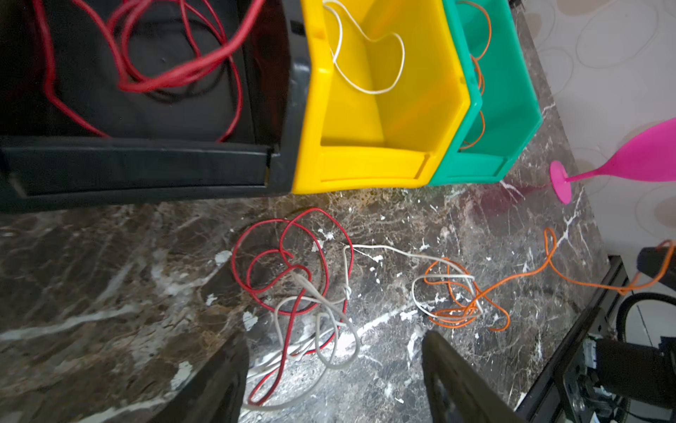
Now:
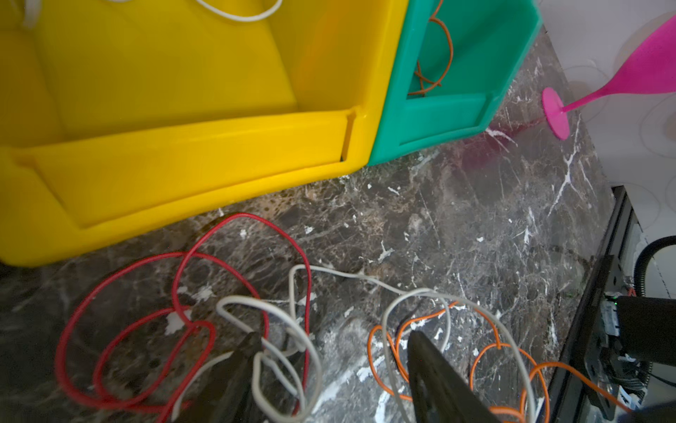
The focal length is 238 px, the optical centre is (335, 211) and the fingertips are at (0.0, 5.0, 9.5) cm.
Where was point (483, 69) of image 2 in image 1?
[502, 142]
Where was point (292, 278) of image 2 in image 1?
[371, 243]
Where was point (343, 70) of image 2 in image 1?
[425, 132]
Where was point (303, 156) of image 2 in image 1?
[399, 172]
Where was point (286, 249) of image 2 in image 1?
[369, 225]
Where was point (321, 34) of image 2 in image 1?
[414, 111]
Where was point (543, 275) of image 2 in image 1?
[536, 302]
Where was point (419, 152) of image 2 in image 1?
[452, 186]
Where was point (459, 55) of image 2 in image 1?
[488, 130]
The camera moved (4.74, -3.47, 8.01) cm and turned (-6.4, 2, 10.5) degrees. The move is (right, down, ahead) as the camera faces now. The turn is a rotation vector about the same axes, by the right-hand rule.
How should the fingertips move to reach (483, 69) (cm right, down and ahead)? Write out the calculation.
Same point in image 1: (502, 142)
Lens distortion: small, but non-square pixels can throw off triangulation
Estimated depth ≈ 16.0 cm
Right of the camera ≈ 10.0 cm
Down from the camera ≈ -8.9 cm
From the fingertips = (right, down, depth) - fingertips = (10.0, -8.9, 16.0) - (0.0, 5.0, 9.5) = (10.0, -13.9, 6.5) cm
Between the fingers? no
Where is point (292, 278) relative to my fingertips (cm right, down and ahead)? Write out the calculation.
Same point in image 1: (371, 243)
Lens distortion: small
Without the rotation = (371, 243) rotated by (6.4, -2, -10.5) degrees = (365, 210)
Shift in x = 365 - 292 = 73 px
Pixels from centre = 365 - 335 = 30 px
Depth = (focal length · move right - pixels from centre · move ahead) / shift = (238 · 4.74 - 30 · 8.01) / 73 = (1128.12 - 240.3) / 73 = 887.82 / 73 = 12.2 cm
Right of the camera ≈ -2.2 cm
Down from the camera ≈ 3.2 cm
From the fingertips = (right, down, depth) - fingertips = (-2.2, 3.2, 12.2) - (0.0, 5.0, 9.5) = (-2.2, -1.8, 2.7) cm
Between the fingers? no
